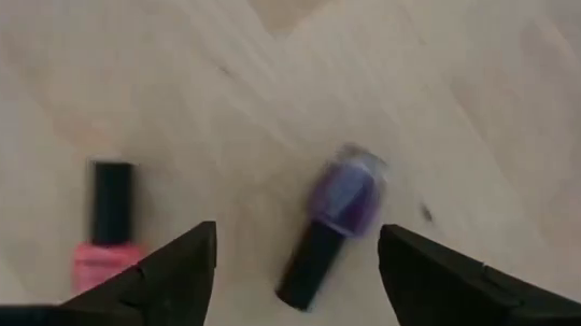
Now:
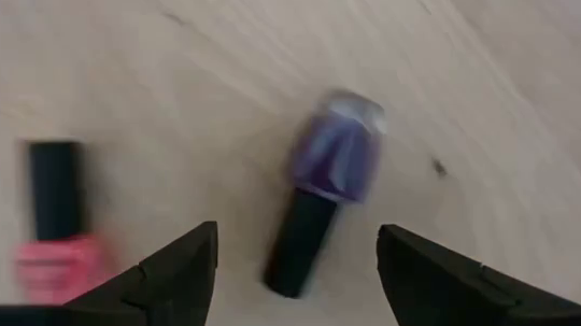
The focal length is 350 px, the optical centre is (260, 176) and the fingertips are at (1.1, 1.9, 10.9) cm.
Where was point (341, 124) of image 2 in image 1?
[353, 171]
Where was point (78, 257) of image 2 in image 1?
[123, 261]
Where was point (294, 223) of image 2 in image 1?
[310, 249]
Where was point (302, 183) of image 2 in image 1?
[318, 216]
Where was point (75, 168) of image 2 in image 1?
[131, 186]
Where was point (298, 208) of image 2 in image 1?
[312, 236]
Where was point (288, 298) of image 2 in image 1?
[298, 311]
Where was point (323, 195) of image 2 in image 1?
[333, 228]
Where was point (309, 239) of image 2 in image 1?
[318, 262]
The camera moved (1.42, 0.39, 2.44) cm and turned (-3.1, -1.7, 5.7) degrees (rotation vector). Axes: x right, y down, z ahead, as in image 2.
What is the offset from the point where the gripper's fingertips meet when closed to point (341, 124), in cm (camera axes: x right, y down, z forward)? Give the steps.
In image 1: (353, 171)
Lens distortion: small
Without the rotation = (353, 171) rotated by (3.1, 1.7, -5.7) degrees = (363, 142)
Shift in x = 363 − 341 = 22 px
Pixels from centre = 363 − 260 = 103 px
Depth = (focal length × move right − pixels from centre × move ahead) / shift = (350 × 1.42 − 103 × 2.44) / 22 = (497 − 251.32) / 22 = 245.68 / 22 = 11.2 cm
Right of the camera = (x − centre x) × depth / focal length = (341 − 260) × 11.2 / 350 = 2.6 cm
Down from the camera = (y − centre y) × depth / focal length = (124 − 176) × 11.2 / 350 = -1.7 cm
From the fingertips = (right, down, depth) − fingertips = (2.6, -1.7, 11.2) − (1.1, 1.9, 10.9) = (1.5, -3.6, 0.3) cm
Between the fingers? no
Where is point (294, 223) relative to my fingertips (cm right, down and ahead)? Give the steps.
In image 1: (310, 249)
Lens distortion: small
Without the rotation = (310, 249) rotated by (3.1, 1.7, -5.7) degrees = (326, 224)
Shift in x = 326 − 294 = 32 px
Pixels from centre = 326 − 260 = 66 px
Depth = (focal length × move right − pixels from centre × move ahead) / shift = (350 × 1.42 − 66 × 2.44) / 32 = (497 − 161.04) / 32 = 335.96 / 32 = 10.5 cm
Right of the camera = (x − centre x) × depth / focal length = (294 − 260) × 10.5 / 350 = 1.0 cm
Down from the camera = (y − centre y) × depth / focal length = (223 − 176) × 10.5 / 350 = 1.4 cm
From the fingertips = (right, down, depth) − fingertips = (1.0, 1.4, 10.5) − (1.1, 1.9, 10.9) = (-0.1, -0.5, -0.4) cm
Between the fingers? yes
